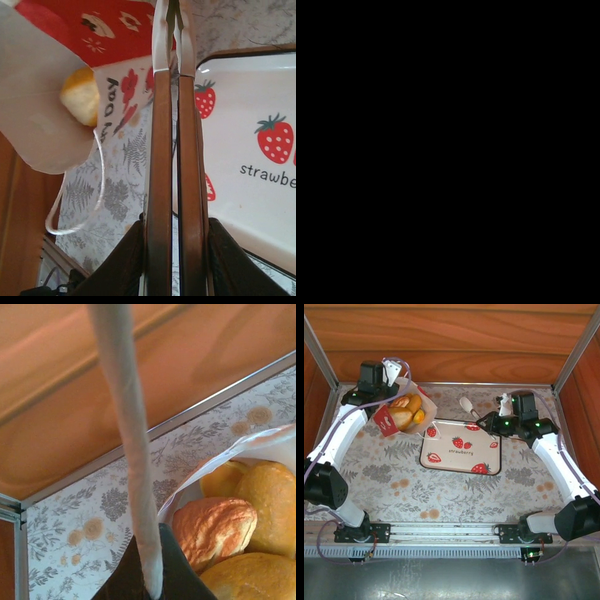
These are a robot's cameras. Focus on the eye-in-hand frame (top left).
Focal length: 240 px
In this image, the depth of the bag located at x=27, y=92 is roughly 36.6 cm.
In this image, the bag located at x=27, y=92 sits on the gripper's left.
